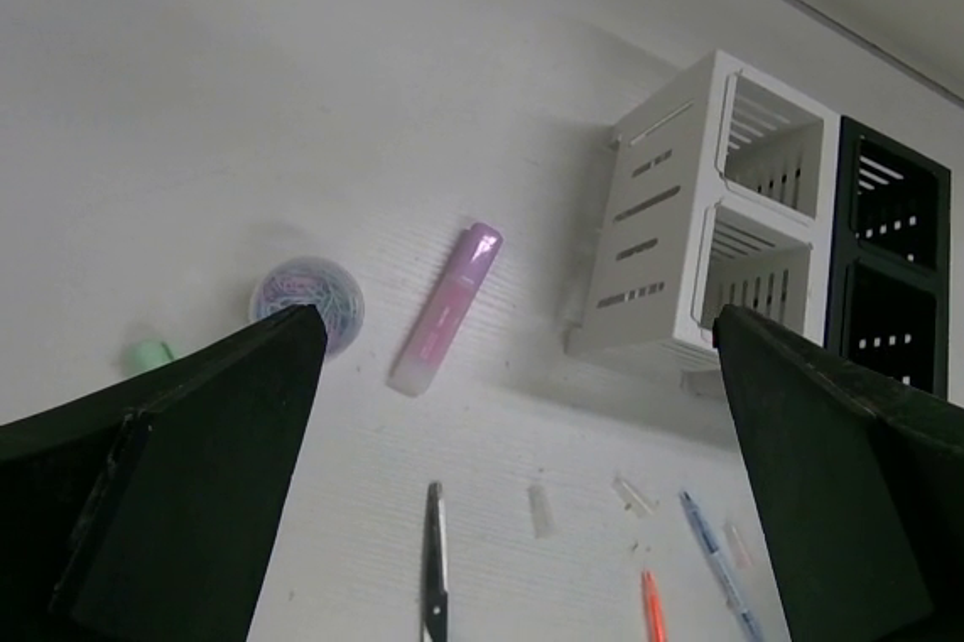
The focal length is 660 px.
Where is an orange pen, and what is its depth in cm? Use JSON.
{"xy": [654, 615], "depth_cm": 44.4}
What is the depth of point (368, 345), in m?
0.413
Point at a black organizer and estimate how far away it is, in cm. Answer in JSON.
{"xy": [887, 321], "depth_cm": 47.1}
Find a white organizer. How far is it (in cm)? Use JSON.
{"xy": [718, 218], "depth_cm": 40.1}
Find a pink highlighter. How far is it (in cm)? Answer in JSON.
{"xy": [422, 355], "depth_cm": 41.4}
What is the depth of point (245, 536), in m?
0.112
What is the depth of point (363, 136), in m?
0.443
